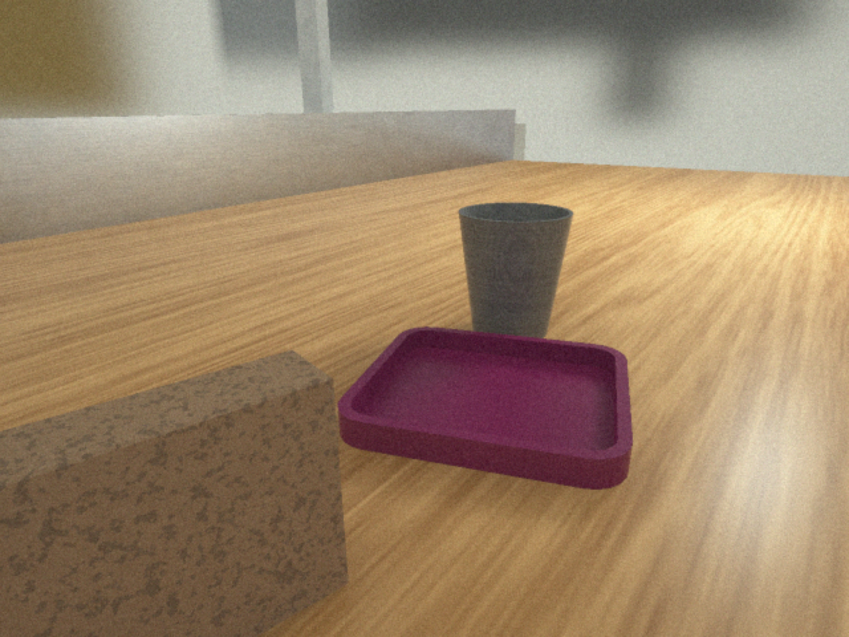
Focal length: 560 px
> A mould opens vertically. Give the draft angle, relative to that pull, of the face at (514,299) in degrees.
8
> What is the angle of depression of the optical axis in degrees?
21
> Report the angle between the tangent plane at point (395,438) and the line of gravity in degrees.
0
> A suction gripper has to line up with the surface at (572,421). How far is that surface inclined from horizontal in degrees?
0
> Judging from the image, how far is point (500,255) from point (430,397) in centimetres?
10.1
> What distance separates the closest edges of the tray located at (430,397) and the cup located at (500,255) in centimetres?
1.7
